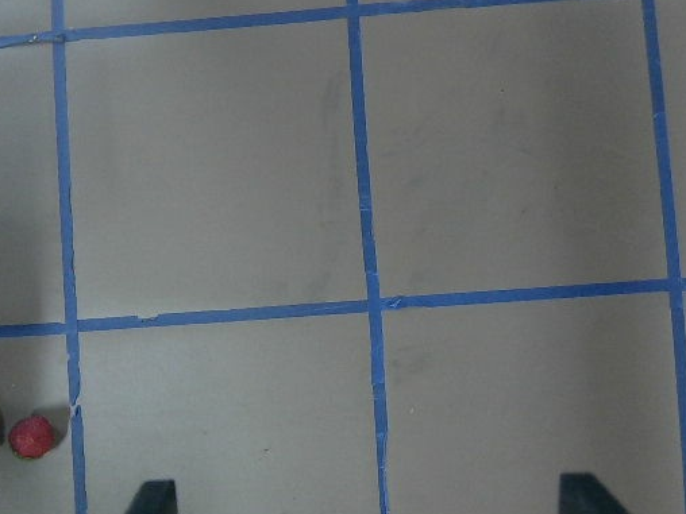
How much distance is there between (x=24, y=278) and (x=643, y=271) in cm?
49.1

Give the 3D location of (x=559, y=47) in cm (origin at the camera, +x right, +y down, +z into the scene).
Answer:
(17.2, -16.6, 50.8)

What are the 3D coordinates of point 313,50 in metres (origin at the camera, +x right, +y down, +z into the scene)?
(-0.023, -0.166, 0.506)

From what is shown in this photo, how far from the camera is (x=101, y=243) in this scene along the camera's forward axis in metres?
0.496

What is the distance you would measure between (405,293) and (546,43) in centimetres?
22.8

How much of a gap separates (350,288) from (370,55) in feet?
0.613

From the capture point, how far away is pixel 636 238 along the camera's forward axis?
50.1 cm

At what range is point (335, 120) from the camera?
1.651ft

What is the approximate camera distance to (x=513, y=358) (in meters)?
0.496

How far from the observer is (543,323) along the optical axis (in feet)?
1.631

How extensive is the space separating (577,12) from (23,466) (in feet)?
1.873

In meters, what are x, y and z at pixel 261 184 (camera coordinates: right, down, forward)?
(-0.065, -0.058, 0.500)

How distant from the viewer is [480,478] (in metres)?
0.491

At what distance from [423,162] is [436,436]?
216 mm

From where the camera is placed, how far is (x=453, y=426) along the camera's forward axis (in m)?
0.492

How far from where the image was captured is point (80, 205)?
1.632 ft

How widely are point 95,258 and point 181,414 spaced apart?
14.3 centimetres

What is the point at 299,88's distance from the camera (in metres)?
0.504
